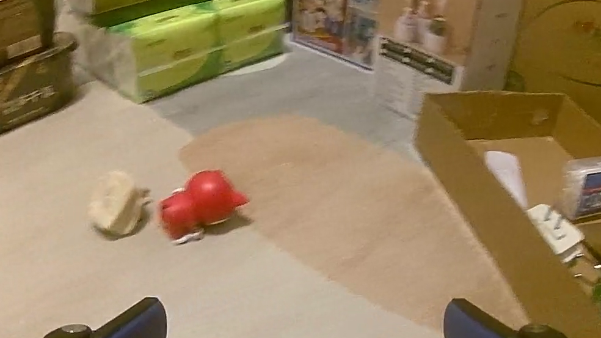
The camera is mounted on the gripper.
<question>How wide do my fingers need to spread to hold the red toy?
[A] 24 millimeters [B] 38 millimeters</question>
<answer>[B] 38 millimeters</answer>
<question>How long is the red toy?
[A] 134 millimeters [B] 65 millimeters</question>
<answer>[B] 65 millimeters</answer>
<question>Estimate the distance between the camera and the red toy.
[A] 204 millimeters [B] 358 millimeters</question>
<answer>[B] 358 millimeters</answer>
